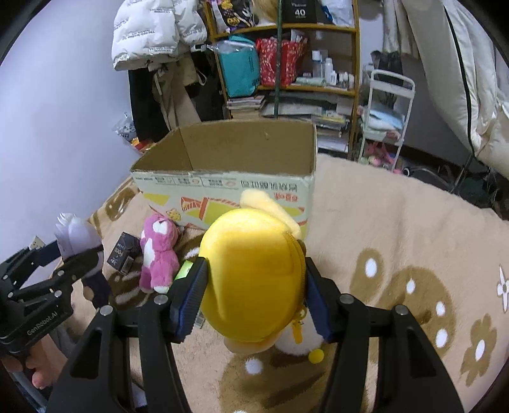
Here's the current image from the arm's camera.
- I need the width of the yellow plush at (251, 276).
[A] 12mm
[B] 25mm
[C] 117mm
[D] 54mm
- [D] 54mm
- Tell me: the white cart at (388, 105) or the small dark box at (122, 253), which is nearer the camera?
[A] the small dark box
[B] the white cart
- [A] the small dark box
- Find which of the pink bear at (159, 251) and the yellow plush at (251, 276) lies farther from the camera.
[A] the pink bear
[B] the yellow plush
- [A] the pink bear
